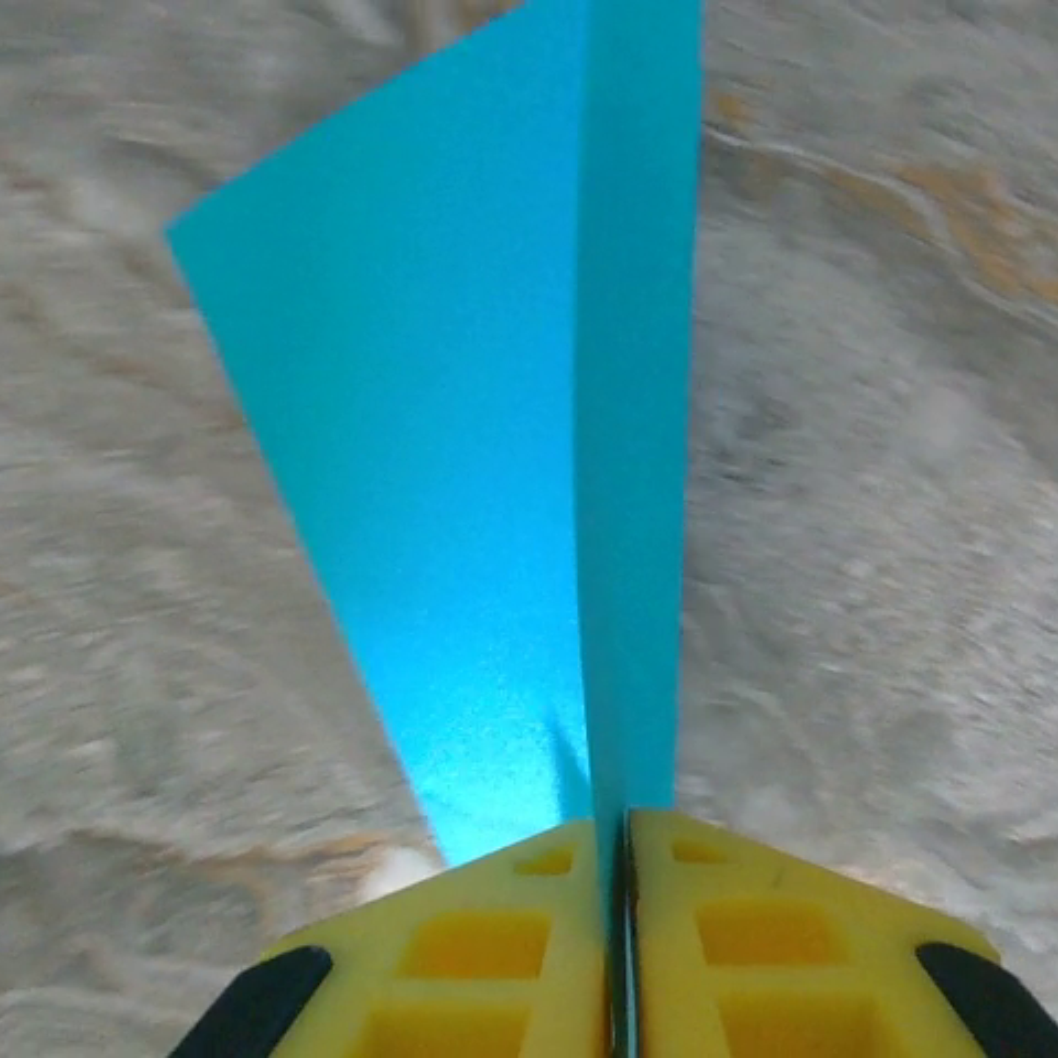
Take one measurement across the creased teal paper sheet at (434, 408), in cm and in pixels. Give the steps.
True size ≈ 13.2 cm
Endpoints: (434, 56), (434, 832)
Size in the image = 832 − 56 = 776 px
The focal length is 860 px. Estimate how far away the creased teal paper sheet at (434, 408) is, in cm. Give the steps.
Distance from the camera = focal length × true size / size in the image = 860 × 13.2 / 776 = 14.6 cm
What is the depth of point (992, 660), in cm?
14.7
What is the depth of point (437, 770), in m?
0.153
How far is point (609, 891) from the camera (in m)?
0.075
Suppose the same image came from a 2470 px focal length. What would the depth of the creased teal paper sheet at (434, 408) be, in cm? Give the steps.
Distance from the camera = focal length × true size / size in the image = 2470 × 13.2 / 776 = 42.0 cm
